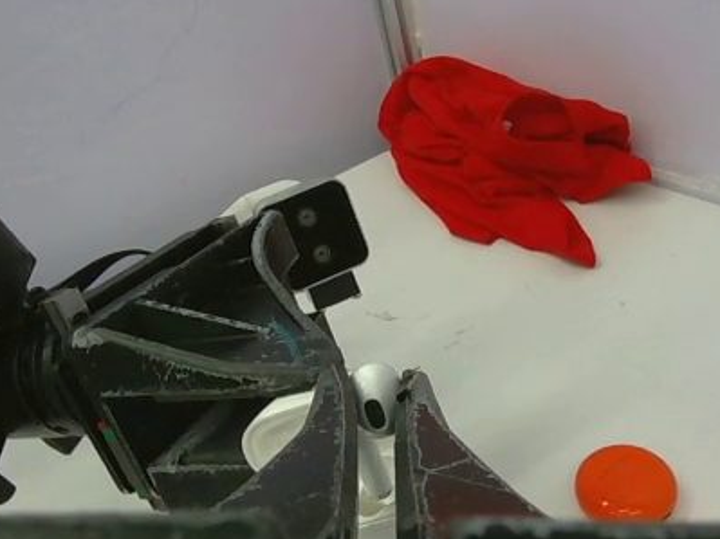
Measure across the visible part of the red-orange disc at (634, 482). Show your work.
Actual span ≈ 4.7 cm
Endpoints: (576, 482), (675, 482)
Span in pixels = 675 - 576 = 99 px
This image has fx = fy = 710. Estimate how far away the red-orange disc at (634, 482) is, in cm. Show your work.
Depth = focal length · actual span / span in pixels = 710 · 4.7 / 99 = 33.7 cm
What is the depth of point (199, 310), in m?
0.23
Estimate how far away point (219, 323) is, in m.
0.20
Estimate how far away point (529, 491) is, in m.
0.38
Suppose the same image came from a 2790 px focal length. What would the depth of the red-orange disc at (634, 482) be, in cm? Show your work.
Depth = focal length · actual span / span in pixels = 2790 · 4.7 / 99 = 132.5 cm
